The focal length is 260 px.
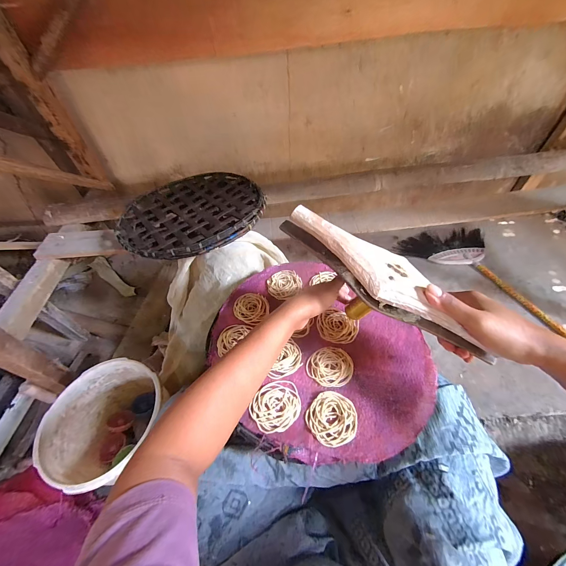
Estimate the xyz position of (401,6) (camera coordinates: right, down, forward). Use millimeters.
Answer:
(295, -686, 650)

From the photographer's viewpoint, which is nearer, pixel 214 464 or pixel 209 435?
pixel 209 435

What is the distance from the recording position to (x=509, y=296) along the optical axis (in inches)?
36.16

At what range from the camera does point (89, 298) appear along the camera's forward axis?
3.620ft

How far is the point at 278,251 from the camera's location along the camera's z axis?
67.3 cm

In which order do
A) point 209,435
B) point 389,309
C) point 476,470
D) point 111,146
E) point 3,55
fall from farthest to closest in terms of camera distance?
point 111,146, point 3,55, point 476,470, point 389,309, point 209,435

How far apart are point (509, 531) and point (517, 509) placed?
0.35 metres

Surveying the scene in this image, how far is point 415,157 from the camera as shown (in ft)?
3.27

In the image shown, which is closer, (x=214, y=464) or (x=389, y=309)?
(x=389, y=309)

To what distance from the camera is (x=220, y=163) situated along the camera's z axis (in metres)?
1.03

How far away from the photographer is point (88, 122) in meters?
0.92

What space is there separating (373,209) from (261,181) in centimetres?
50.2

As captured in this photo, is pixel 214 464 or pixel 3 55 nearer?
pixel 214 464

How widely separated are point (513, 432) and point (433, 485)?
19.78 inches

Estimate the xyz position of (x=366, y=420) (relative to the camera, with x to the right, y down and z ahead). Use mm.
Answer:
(115, 189, 359)

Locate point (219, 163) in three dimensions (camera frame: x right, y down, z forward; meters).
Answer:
(-0.250, -0.469, 1.028)

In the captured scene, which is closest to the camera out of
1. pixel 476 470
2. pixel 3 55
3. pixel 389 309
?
pixel 389 309

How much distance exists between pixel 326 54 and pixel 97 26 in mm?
604

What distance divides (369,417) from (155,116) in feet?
3.68

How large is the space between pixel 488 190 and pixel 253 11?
1.10 m

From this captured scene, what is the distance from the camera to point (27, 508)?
60.8 cm

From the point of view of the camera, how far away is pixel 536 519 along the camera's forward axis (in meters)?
0.57

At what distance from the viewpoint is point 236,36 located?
0.67 metres
